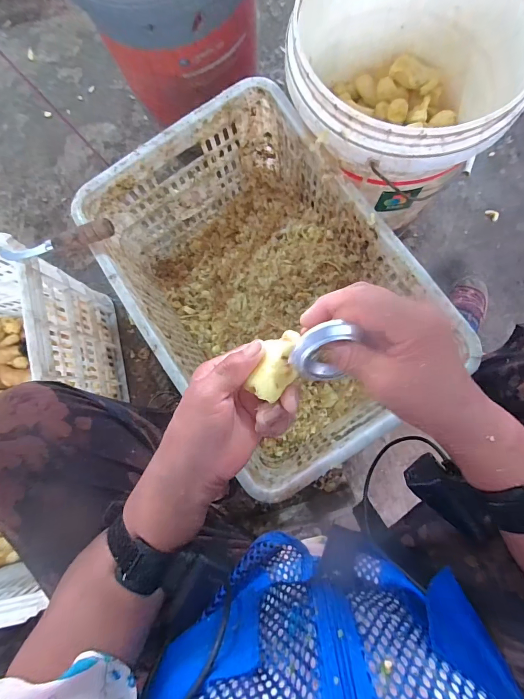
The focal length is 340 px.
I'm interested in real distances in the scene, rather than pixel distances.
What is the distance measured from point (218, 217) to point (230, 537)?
0.609m

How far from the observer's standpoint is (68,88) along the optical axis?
83.1 centimetres

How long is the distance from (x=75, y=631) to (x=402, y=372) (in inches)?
12.46

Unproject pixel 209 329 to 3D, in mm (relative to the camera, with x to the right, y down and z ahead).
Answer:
(-109, -41, 712)

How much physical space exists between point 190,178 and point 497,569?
0.670 m

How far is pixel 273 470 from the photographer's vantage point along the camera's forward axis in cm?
53.5

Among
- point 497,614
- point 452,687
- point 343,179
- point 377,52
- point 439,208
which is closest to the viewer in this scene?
point 452,687

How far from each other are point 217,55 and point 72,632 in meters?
0.786

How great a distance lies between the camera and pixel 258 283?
2.134 ft

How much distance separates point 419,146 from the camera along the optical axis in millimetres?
401

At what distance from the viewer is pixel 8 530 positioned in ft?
0.970

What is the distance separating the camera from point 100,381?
65.0 centimetres

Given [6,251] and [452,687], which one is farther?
[6,251]

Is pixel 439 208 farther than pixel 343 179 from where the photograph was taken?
Yes

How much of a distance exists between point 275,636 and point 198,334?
1.749ft

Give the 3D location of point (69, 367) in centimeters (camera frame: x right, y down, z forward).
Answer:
(-31.6, 3.0, 56.3)

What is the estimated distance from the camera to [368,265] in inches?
22.17

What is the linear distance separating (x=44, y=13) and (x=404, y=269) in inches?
44.27

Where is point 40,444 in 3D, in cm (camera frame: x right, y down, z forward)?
(-18.9, 8.1, 29.4)

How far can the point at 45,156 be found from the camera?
2.698 ft

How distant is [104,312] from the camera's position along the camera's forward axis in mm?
743

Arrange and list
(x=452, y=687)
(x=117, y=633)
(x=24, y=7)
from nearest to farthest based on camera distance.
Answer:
(x=452, y=687) < (x=117, y=633) < (x=24, y=7)

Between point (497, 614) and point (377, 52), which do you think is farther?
point (377, 52)
